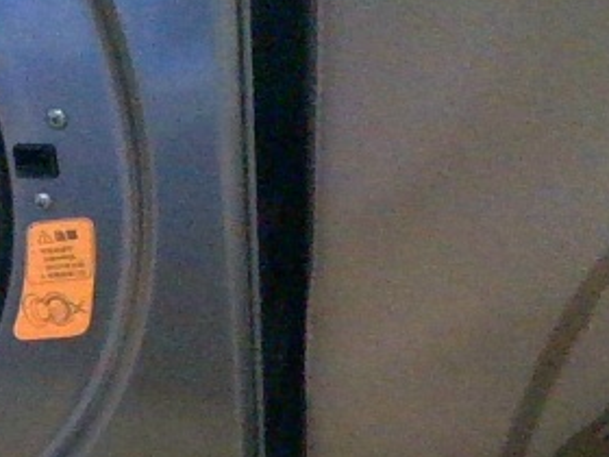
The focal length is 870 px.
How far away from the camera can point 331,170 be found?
1.258 feet

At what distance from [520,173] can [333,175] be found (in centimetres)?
7.8

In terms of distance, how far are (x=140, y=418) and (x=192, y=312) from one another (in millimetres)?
66

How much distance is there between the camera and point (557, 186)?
375mm

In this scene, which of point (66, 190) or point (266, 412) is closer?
point (66, 190)

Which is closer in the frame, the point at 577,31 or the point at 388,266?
the point at 577,31

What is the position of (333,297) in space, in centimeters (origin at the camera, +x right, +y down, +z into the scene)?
(1.3, 3.3, 41.0)

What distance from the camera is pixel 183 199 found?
364 millimetres

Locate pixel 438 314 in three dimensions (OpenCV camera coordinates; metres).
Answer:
(0.062, 0.040, 0.406)

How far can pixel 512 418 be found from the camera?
42.7 cm

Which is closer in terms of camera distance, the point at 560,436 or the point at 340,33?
the point at 340,33

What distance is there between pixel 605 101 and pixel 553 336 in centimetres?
11.0

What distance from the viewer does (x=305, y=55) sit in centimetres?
38.1

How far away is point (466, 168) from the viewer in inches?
14.78

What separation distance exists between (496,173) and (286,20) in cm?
10.9

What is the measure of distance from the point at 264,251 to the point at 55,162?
10.1 centimetres

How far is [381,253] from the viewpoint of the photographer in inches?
15.61

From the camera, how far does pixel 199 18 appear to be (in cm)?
33.3

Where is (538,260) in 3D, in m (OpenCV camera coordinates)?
(0.103, 0.015, 0.390)

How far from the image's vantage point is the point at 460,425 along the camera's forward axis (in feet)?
1.415

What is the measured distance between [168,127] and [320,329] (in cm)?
12.8
